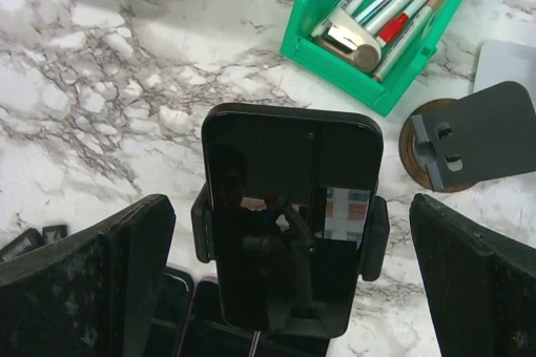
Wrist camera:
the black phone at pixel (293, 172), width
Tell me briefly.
Probably around 6.8 cm.

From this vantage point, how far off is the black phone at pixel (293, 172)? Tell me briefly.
I'd estimate 16.6 cm.

